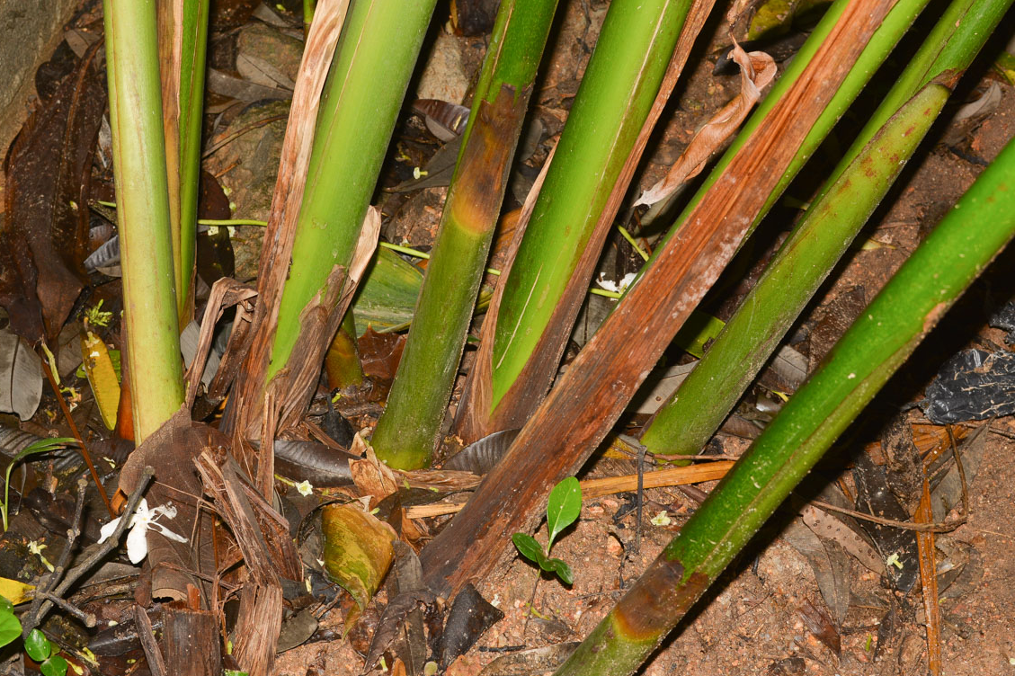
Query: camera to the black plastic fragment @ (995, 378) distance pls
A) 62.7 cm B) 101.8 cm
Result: A
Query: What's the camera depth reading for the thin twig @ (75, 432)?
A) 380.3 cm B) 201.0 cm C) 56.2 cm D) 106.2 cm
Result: C
